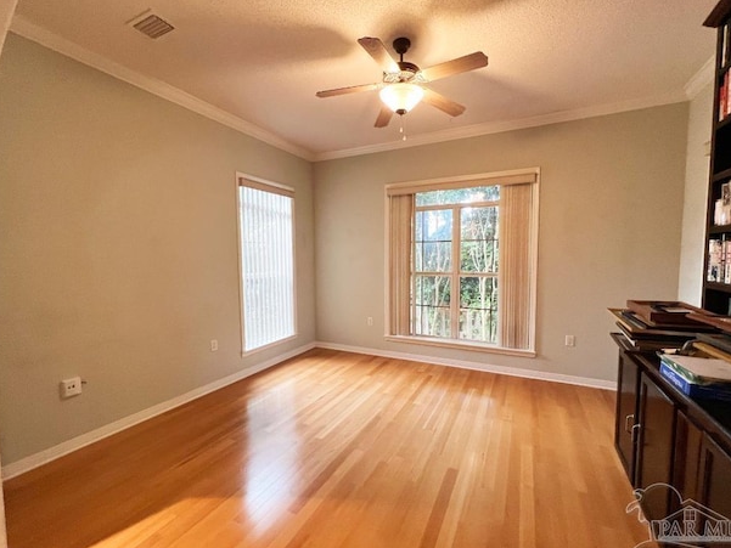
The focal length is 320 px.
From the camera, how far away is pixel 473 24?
1.97 metres

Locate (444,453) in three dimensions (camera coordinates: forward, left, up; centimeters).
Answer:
(216, -54, -121)

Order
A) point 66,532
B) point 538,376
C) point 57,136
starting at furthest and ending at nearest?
1. point 538,376
2. point 57,136
3. point 66,532

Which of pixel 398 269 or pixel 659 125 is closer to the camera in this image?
pixel 659 125

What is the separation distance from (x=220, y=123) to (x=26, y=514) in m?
3.17

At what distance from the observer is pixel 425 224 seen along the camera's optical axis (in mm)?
4052

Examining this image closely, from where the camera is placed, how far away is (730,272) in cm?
149

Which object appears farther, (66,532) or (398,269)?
(398,269)

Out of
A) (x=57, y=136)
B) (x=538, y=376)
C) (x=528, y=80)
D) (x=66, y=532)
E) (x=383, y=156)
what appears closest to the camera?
(x=66, y=532)

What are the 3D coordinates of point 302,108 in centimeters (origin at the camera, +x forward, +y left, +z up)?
(313, 60, 158)

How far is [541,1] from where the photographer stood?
5.83 feet

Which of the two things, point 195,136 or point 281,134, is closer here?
point 195,136

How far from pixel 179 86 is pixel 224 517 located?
3.13 metres

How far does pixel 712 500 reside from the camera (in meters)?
1.02

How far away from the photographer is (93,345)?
7.78 feet

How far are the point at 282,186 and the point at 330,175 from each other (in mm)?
756

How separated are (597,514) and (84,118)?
12.9ft

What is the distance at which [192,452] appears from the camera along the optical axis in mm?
2229

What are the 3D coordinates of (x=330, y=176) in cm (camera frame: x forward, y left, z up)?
(451, 48, 135)

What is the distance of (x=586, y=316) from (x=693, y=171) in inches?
58.9

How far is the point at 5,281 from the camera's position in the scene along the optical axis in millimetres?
1962

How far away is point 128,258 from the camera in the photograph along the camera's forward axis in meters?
2.56

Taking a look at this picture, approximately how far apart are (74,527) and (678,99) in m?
5.12
